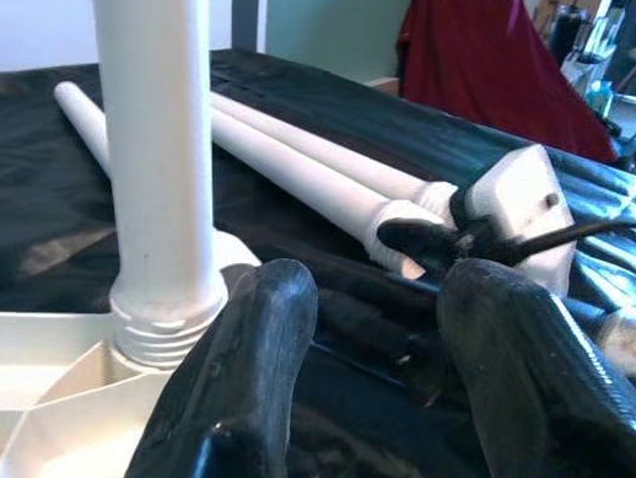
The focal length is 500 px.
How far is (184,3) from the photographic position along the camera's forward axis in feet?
0.53

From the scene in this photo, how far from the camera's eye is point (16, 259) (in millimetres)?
301

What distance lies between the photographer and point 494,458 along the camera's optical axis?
7.8 cm

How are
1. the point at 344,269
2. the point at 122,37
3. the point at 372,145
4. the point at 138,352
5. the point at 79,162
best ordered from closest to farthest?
the point at 122,37 < the point at 138,352 < the point at 344,269 < the point at 79,162 < the point at 372,145

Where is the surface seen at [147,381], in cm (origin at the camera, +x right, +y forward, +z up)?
(-7.4, 21.8, -6.2)

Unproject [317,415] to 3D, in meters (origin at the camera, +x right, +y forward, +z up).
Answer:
(0.000, 0.232, -0.083)

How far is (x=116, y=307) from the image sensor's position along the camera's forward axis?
0.21 meters

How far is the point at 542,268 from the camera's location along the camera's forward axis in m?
0.23

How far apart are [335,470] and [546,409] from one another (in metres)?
0.17

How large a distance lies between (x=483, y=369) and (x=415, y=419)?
0.548 feet

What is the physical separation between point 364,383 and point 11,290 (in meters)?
0.20

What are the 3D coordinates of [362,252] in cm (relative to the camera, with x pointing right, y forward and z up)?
(3.4, 36.0, -1.0)

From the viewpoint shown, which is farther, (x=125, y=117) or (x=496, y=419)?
(x=125, y=117)

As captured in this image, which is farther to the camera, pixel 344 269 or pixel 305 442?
pixel 344 269

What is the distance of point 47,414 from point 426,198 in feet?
0.85

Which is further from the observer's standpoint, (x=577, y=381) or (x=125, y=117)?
(x=125, y=117)

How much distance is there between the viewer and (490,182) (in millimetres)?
225

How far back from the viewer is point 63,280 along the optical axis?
0.957ft

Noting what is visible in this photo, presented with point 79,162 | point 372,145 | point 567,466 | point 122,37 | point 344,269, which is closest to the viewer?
point 567,466

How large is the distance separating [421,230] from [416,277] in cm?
4.1

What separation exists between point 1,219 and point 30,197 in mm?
32

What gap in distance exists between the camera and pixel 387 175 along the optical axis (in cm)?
39.4

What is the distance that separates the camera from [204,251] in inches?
8.31
